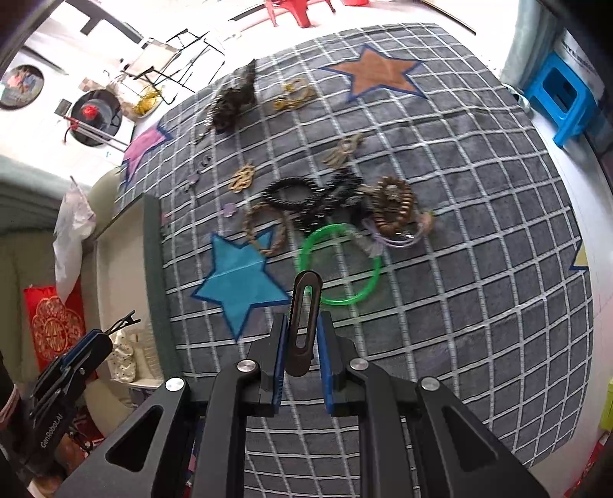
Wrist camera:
**How far away from the viewer does the point at column 175, row 113 sit in centimetres? Leave out the unit.**
37.0

**How far away from the viewer does the point at column 181, row 122 sit in centimetres? Leave out the unit.**
35.7

**How far away from the viewer does the point at column 245, row 338 sit in centimetres? Leave out the unit.**
25.0

**How far away from the viewer does the point at column 230, row 149 sit in centimetres? Leave out the unit.**
29.4

**How far away from the viewer does the point at column 194, row 387 sit in centimetres? Leave out the unit.**
6.7

**How far away from the viewer does the point at column 258, row 113 sit in centimetres? Leave out the unit.**
28.9

**Compute the depth of the point at column 321, row 146 in camera coordinates. Use centimetres. Leave out the unit.**
24.9

**Based on this photo, what's the distance between the point at column 230, row 149 and the point at column 175, row 113 in centimetres? Leave out the unit.**
23.7

